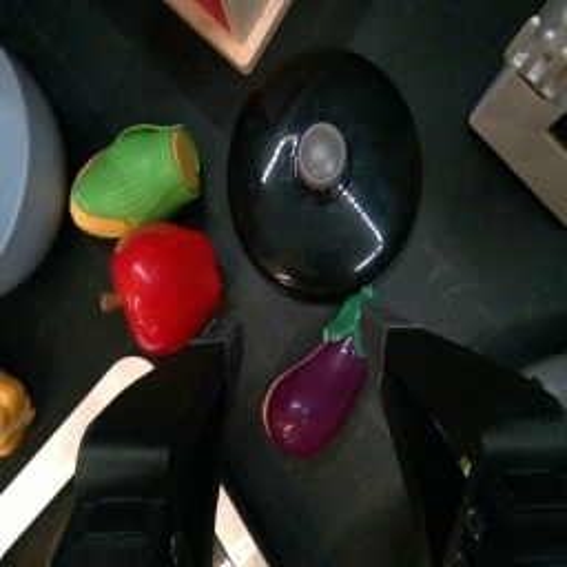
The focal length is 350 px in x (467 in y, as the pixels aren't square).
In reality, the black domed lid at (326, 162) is 111 millimeters wide.
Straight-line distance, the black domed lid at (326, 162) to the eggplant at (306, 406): 96 millimeters.
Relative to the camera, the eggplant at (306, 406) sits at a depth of 178 millimeters.
